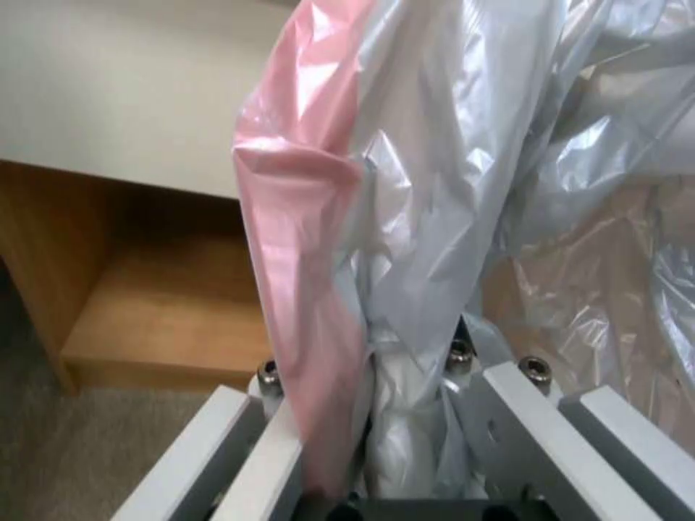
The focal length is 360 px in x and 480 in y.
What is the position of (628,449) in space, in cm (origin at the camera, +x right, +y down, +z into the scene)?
(5.5, 2.8, 6.9)

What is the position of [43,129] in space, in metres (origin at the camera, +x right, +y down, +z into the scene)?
(-0.237, -0.076, 0.272)

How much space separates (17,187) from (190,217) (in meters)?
0.277

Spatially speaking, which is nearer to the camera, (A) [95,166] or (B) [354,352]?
(B) [354,352]

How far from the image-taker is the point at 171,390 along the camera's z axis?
50.1 cm

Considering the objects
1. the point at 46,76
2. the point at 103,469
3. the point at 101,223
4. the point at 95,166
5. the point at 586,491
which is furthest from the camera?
the point at 101,223

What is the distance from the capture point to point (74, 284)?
0.453 meters

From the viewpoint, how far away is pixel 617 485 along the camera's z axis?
0.062 m

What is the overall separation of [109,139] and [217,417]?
27.1 cm

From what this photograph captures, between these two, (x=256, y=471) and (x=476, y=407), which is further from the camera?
(x=476, y=407)

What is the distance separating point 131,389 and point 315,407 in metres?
0.524

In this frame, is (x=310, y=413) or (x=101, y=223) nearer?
(x=310, y=413)

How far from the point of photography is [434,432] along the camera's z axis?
0.320 ft

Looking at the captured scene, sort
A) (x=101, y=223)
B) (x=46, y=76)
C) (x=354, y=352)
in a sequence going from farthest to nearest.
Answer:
(x=101, y=223) → (x=46, y=76) → (x=354, y=352)

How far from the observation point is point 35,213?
37.0cm

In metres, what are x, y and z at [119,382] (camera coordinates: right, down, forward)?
(-0.315, 0.126, 0.483)

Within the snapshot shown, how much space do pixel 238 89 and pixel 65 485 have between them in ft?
1.383

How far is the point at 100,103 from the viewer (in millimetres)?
262

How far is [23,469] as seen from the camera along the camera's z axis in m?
0.415

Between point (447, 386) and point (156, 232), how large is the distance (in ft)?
1.939

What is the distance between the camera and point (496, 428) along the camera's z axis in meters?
0.084

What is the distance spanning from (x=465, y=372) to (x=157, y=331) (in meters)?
0.491

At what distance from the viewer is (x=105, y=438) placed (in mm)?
454
